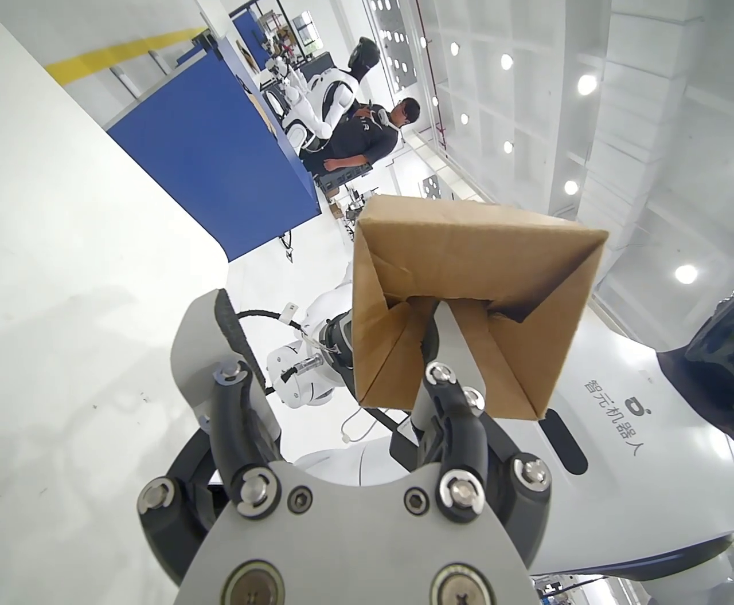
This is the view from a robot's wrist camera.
The spot at pixel 107,193 is at a depth of 36.1 centimeters.
The estimated depth of the spot at pixel 370,444 from the camera is 45.3 centimeters.
In this photo, of the spot at pixel 256,455 and the spot at pixel 126,161, the more distant one is the spot at pixel 126,161.
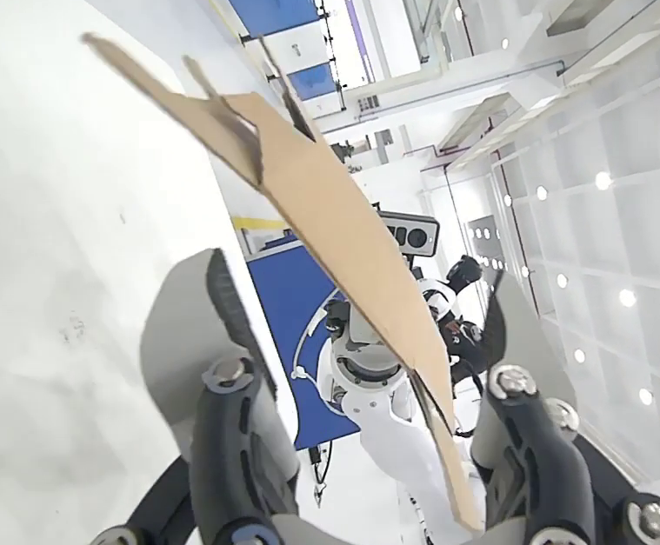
The spot at pixel 44,461 is at a depth of 25.2 centimeters.
The estimated depth of the spot at pixel 417,97 from the camera is 513.4 centimeters.
In this photo, of the spot at pixel 243,199 and the spot at pixel 80,177, the more distant one is the spot at pixel 243,199.
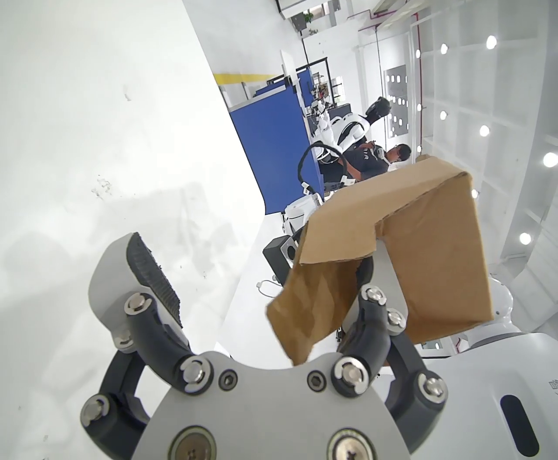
The spot at pixel 68,233 is at a depth of 18.4 centimeters.
The estimated depth of the spot at pixel 108,211 from the camera is 22.2 centimeters.
In this photo, of the spot at pixel 263,184 and the spot at pixel 248,42, the more distant one is the spot at pixel 248,42.
